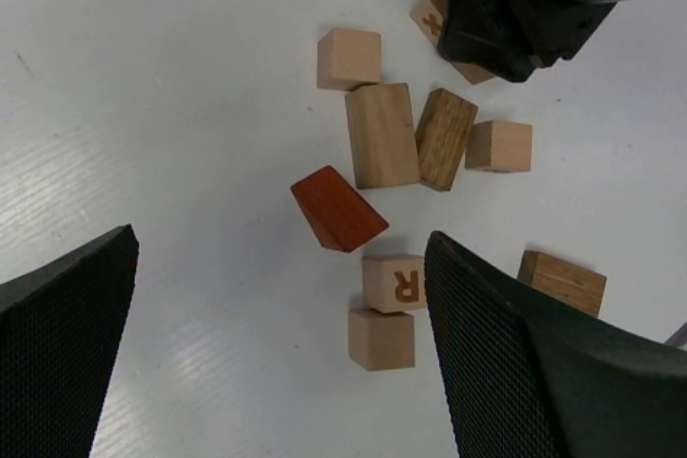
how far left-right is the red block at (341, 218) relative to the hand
2.8 centimetres to the right

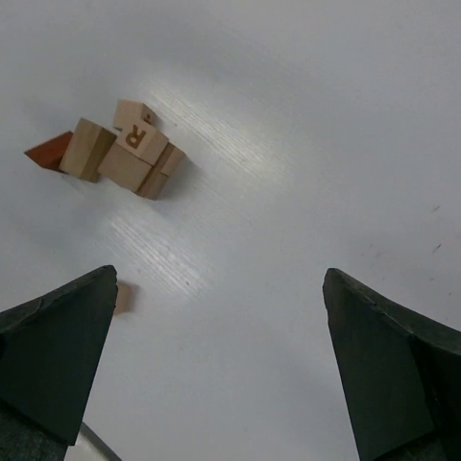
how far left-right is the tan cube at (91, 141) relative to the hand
14.3 centimetres to the left

